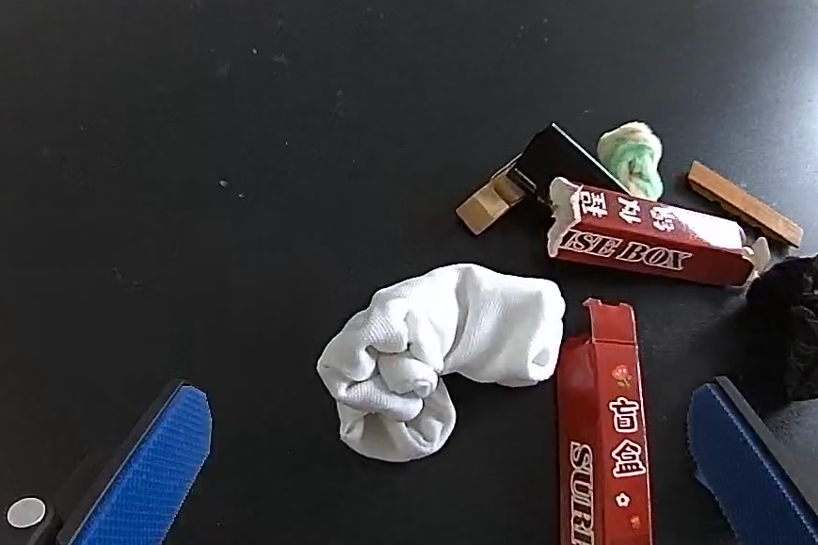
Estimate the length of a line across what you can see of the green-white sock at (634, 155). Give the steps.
Physical size: about 3.0 cm
Edges: (610, 131), (663, 184)
Apparent size = sqrt((663 - 610)^2 + (184 - 131)^2) = 75 px
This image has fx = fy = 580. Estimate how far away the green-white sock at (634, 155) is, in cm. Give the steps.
Depth = focal length * physical size / apparent size = 580 * 3.0 / 75 = 23.2 cm
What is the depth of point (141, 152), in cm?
20.7
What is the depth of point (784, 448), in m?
0.082
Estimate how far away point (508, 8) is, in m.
0.282
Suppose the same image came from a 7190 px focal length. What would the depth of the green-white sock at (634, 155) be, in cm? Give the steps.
Depth = focal length * physical size / apparent size = 7190 * 3.0 / 75 = 287.6 cm
